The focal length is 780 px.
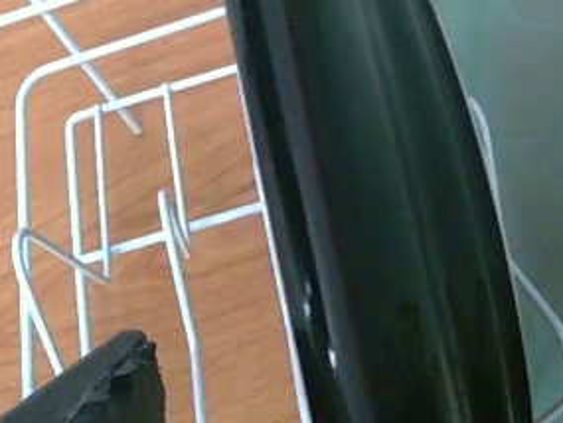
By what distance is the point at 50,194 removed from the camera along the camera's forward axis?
33.4 cm

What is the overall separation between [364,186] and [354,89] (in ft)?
0.034

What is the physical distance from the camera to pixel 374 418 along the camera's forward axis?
67mm

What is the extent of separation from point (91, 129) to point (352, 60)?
0.281 meters

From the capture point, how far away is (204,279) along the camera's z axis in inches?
11.80

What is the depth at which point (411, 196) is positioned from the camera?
3.21 inches

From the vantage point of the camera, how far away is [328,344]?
0.065 m

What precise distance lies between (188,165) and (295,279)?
26.1cm

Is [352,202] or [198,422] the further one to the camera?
[198,422]

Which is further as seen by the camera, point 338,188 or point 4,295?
point 4,295

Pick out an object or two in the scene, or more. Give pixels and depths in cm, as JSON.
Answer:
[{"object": "dark-rimmed cream plate", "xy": [364, 291], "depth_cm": 6.8}]

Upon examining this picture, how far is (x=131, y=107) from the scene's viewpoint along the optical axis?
34.2 centimetres

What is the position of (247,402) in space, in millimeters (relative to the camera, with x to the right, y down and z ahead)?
(-11, 64, 277)

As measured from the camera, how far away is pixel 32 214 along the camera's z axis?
0.332 metres

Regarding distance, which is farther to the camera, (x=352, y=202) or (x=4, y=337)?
(x=4, y=337)

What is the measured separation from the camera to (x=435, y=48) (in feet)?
0.328

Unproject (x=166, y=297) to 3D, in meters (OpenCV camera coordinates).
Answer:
(-0.042, 0.031, 0.301)
